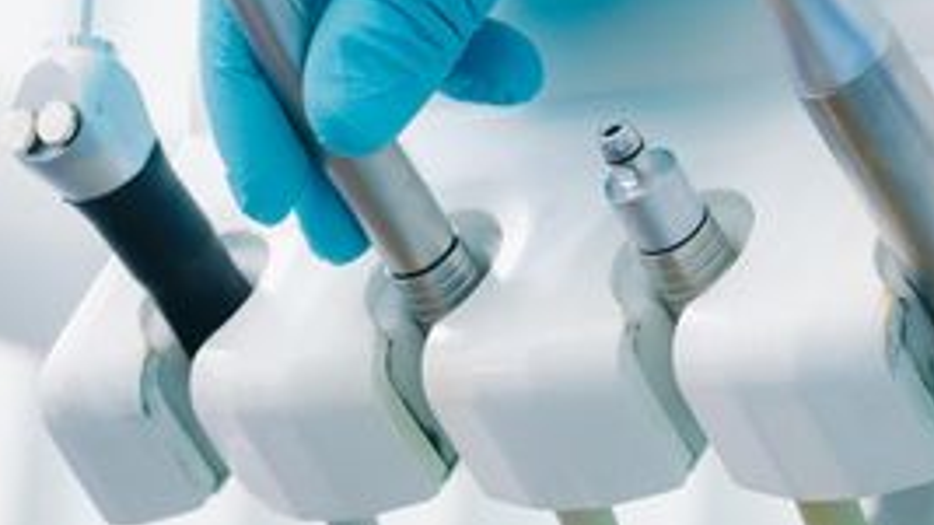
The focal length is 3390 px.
From the lens, the handpiece holder at (x=816, y=337) is about 69.2 cm away.
The width of the handpiece holder at (x=816, y=337) is 5.3 cm.
The physical width of the black grip on handpiece at (x=169, y=250) comes out to 2.2 cm.
Of the silver nozzle at (x=285, y=57) and the dental drill at (x=813, y=22), the camera is farther from the silver nozzle.
distance from the black grip on handpiece at (x=169, y=250) to the silver nozzle at (x=285, y=57) is roughly 5.6 cm
